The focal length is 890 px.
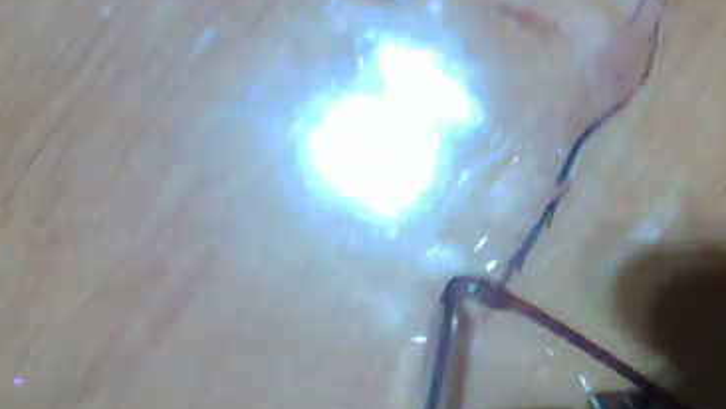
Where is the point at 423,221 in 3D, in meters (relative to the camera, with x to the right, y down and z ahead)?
(0.014, 0.004, 0.213)

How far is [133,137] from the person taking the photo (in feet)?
0.736

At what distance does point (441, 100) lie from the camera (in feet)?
0.696

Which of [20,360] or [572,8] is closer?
[572,8]

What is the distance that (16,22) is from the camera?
9.01 inches

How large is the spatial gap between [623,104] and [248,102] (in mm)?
89

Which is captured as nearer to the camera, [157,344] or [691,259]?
[691,259]

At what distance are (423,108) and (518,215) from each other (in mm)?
34

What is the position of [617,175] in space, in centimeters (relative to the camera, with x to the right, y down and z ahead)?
(6.0, -0.7, 20.6)

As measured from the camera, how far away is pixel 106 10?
0.225m

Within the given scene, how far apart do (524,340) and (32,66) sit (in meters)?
0.135

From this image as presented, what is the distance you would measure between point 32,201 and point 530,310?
0.123m

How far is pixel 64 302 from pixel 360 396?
0.246 ft

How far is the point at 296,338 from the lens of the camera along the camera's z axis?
0.716 ft

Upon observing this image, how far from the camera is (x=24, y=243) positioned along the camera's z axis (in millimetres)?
229

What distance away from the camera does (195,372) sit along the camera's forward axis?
8.76 inches

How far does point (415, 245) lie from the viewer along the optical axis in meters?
0.213

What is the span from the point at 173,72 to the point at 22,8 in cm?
4.0

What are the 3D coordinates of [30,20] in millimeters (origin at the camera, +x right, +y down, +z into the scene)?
(-79, -44, 228)

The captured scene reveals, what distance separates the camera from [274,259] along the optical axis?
21.9 centimetres
